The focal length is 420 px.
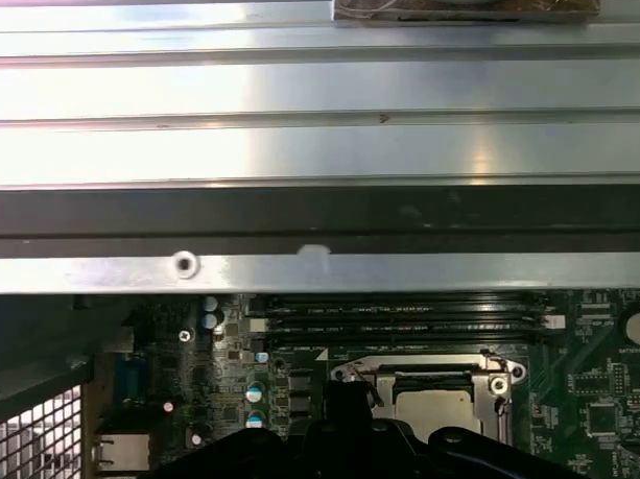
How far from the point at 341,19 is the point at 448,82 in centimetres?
7.6

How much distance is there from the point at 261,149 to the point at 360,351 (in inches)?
5.19

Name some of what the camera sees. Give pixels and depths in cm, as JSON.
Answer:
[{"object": "cover", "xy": [426, 374], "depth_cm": 21.4}, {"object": "cpu", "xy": [430, 406], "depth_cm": 21.0}]

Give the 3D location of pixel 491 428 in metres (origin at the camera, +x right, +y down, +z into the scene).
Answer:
(0.088, 0.097, 0.210)

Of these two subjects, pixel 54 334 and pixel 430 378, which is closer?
pixel 54 334

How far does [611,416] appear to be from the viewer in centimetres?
21.7

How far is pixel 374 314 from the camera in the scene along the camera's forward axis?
218mm

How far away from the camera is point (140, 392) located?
21.3 cm

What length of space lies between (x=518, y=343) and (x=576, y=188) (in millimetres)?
169

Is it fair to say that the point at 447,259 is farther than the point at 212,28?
No

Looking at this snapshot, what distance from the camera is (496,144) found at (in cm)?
25.3

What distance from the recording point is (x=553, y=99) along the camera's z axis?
25.3cm

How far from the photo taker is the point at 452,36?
0.830 ft

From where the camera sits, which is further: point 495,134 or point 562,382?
point 495,134

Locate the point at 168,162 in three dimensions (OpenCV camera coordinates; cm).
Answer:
(-9.2, -4.7, 25.1)

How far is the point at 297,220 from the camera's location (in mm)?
72

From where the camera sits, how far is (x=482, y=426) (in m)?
0.211

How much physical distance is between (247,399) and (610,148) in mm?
259
